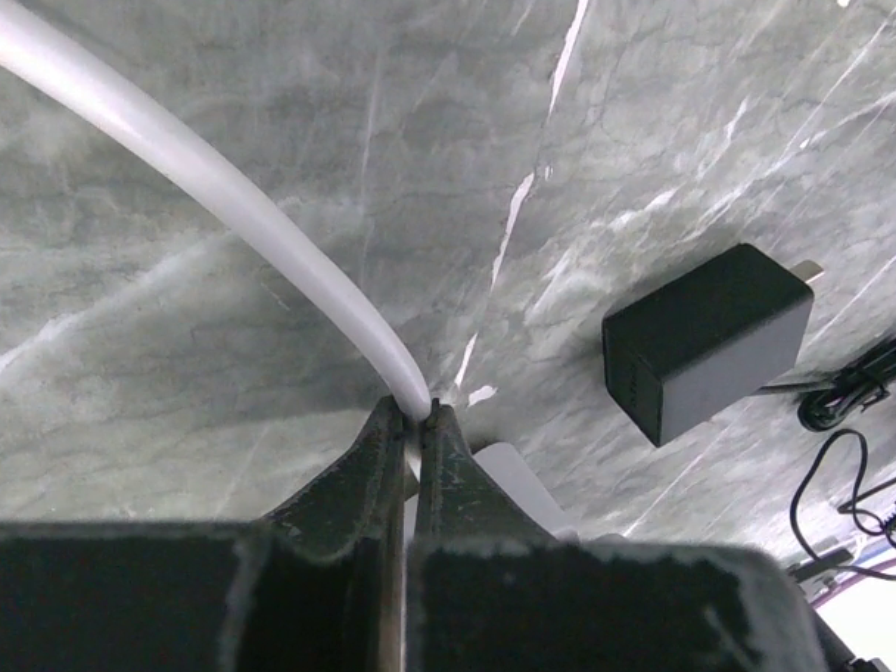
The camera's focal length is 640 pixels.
[request] Give an estimate of the overall length of the plug located at column 703, row 341.
[reply] 6.8 cm
